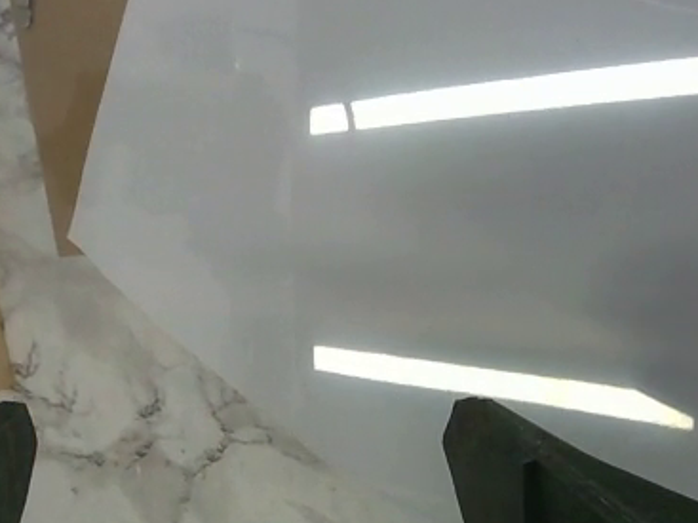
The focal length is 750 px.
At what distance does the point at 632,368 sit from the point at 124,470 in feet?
0.686

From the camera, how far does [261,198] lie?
236mm

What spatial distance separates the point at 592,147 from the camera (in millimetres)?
182

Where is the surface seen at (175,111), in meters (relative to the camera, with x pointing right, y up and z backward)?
(-0.058, 0.050, -0.249)

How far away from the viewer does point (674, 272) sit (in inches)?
6.97

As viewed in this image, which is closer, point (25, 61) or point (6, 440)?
point (6, 440)

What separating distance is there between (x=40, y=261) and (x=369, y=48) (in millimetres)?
178

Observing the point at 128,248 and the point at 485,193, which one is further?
the point at 128,248

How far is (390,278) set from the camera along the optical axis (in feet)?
0.709

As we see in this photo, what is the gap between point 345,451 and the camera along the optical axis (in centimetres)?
23.6

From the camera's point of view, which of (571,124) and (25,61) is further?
(25,61)

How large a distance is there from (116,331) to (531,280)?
6.60 inches

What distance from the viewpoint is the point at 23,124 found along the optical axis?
0.296m

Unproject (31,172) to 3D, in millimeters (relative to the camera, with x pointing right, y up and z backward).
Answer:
(-131, 37, -299)

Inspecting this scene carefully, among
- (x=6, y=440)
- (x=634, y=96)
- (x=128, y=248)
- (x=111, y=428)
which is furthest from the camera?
(x=111, y=428)

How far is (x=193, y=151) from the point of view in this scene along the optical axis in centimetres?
24.8

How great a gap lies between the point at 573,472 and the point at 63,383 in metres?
0.263

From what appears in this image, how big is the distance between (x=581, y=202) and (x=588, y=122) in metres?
0.018

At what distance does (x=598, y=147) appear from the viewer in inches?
7.13

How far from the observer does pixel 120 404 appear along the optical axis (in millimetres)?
294

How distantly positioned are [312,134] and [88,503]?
0.206 m

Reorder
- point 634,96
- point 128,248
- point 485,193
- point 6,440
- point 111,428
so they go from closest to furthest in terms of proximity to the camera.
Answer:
point 6,440 → point 634,96 → point 485,193 → point 128,248 → point 111,428

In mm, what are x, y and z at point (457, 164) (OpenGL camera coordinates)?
(27, 25, -200)
